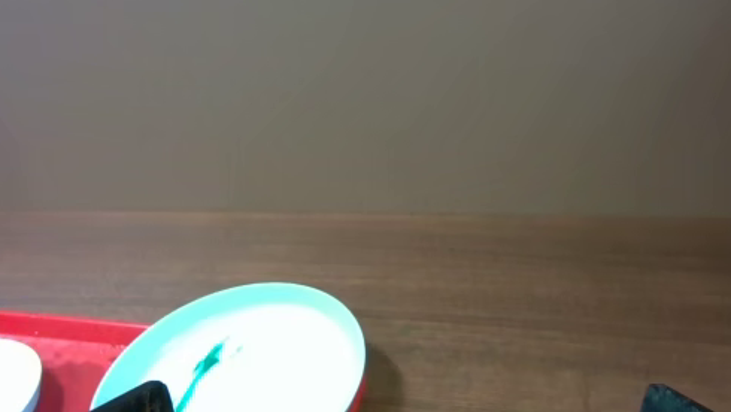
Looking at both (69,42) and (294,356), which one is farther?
(69,42)

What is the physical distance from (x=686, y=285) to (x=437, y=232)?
0.266m

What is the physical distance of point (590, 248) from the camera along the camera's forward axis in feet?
1.666

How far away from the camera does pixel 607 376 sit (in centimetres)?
33.4

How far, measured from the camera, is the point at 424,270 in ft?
1.638

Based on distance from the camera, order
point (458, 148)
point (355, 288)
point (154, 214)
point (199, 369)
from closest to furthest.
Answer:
point (199, 369)
point (355, 288)
point (458, 148)
point (154, 214)

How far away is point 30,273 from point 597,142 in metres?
0.663

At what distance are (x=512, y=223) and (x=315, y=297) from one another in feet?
0.950

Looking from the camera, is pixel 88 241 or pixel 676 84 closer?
pixel 676 84

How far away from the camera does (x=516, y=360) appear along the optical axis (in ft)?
1.185

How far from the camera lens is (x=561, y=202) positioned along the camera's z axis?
0.578m

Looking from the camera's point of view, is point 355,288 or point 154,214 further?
point 154,214

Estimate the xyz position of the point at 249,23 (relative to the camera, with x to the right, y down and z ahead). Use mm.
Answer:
(-130, -207, 571)

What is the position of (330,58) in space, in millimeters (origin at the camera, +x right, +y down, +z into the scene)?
(-39, -168, 568)

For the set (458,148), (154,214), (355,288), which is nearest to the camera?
(355,288)

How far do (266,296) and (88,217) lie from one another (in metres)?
0.443

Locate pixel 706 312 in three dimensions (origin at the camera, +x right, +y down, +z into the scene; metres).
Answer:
(0.294, 0.092, 0.387)

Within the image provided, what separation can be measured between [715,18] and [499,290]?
13.68 inches

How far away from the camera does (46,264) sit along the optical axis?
0.592 m

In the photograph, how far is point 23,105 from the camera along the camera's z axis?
0.689 m

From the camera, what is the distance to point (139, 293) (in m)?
0.513

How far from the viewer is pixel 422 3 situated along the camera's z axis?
0.520 meters

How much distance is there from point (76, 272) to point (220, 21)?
328 mm
